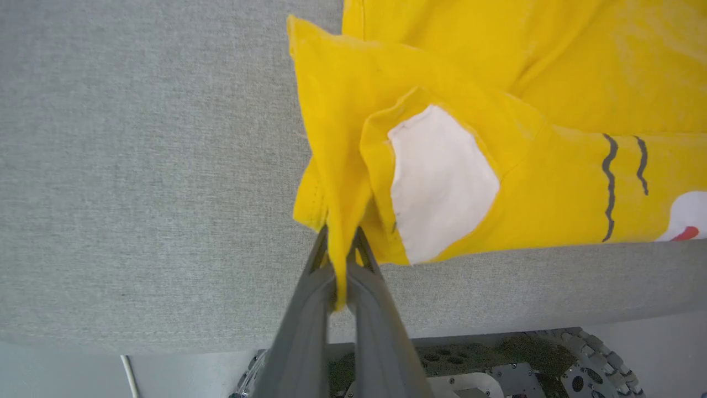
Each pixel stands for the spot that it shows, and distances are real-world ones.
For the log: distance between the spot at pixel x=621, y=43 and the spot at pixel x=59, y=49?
About 0.348m.

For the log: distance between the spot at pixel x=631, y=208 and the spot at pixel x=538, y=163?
About 0.080m.

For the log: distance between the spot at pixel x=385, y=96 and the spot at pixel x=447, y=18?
About 0.086m.

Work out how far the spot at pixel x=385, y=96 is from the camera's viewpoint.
0.113m, roughly.

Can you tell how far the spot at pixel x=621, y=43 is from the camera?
I'd estimate 0.179m.

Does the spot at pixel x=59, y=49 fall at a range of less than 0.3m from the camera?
Yes

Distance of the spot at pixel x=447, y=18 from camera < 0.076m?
No

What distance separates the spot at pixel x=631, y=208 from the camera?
Maybe 0.162m.

